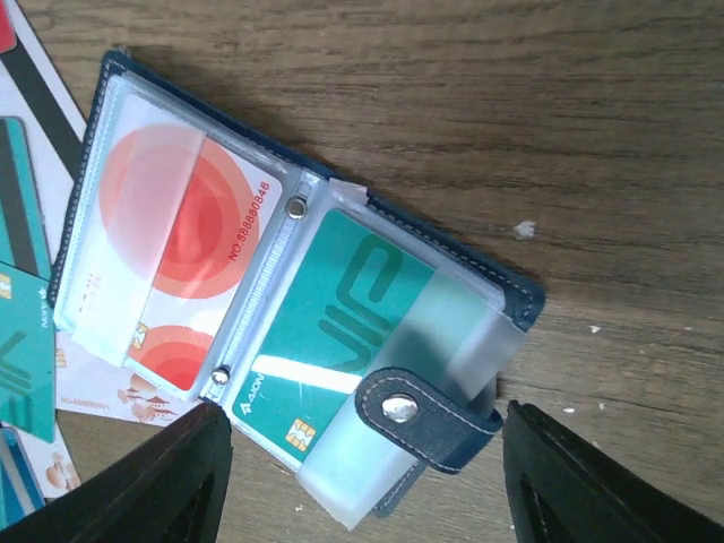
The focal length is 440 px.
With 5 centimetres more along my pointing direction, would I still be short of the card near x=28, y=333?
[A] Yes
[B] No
[A]
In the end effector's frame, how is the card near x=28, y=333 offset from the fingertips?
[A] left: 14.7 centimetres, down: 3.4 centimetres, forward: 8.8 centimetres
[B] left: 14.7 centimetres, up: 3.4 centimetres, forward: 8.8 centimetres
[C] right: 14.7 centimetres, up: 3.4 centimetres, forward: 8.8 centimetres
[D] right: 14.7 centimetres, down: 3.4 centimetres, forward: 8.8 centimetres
[A]
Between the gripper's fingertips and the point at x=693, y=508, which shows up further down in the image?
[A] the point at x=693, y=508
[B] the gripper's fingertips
[A]
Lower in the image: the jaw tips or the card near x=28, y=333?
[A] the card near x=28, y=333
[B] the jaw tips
[B]
